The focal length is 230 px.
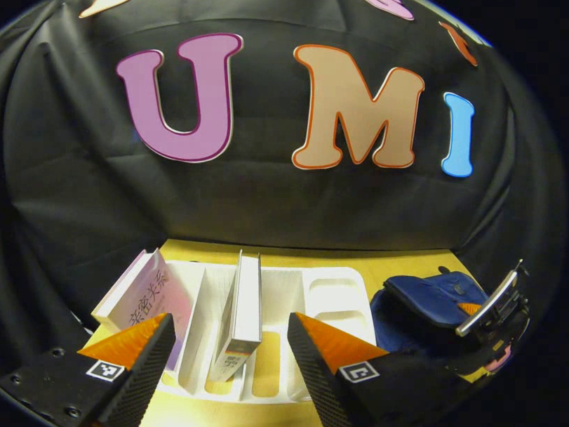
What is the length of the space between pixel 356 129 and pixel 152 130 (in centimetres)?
43.1

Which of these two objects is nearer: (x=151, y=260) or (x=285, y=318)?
(x=151, y=260)

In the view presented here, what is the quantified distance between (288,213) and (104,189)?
496mm

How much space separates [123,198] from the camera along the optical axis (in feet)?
1.629

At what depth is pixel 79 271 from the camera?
438mm

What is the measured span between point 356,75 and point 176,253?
28.51 inches

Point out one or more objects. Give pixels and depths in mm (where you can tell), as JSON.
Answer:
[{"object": "white bookshelf", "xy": [339, 292], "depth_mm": 325}, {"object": "blue schoolbag", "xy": [435, 292]}, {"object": "upright book", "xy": [243, 310], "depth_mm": 198}]

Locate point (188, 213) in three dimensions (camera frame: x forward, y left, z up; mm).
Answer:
(558, 255, 2)

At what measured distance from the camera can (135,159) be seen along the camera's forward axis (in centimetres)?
42.5

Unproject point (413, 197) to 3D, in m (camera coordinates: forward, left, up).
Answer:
(0.567, -0.375, 0.052)

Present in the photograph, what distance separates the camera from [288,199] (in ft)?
1.783

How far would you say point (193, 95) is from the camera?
35.1cm

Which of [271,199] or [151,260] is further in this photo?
[271,199]

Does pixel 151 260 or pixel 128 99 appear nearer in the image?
pixel 151 260

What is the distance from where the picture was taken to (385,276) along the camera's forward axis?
0.628 metres

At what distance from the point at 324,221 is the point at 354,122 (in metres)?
0.300

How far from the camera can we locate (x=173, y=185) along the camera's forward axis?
1.613ft

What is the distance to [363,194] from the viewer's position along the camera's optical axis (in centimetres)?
54.7
